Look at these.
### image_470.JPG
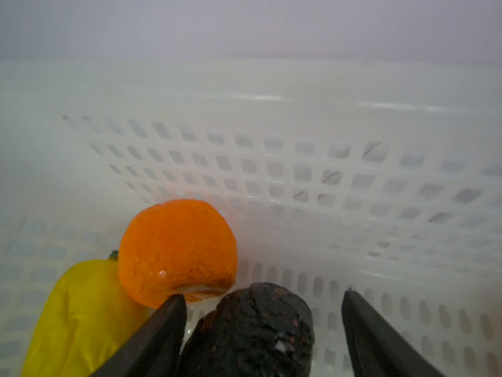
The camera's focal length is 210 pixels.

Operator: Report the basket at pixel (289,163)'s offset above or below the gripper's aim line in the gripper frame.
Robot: Up 5.9 centimetres.
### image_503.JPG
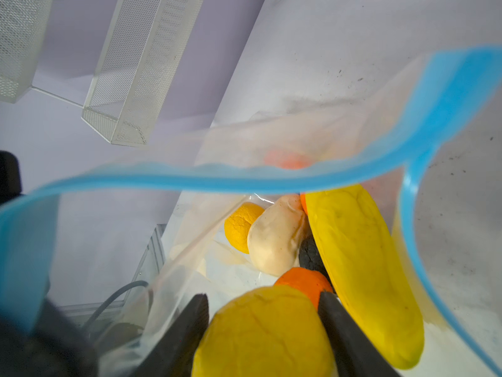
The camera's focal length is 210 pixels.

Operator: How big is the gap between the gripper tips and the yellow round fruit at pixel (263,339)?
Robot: ~2.5 centimetres.
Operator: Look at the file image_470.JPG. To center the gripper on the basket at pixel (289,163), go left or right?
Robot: Right.
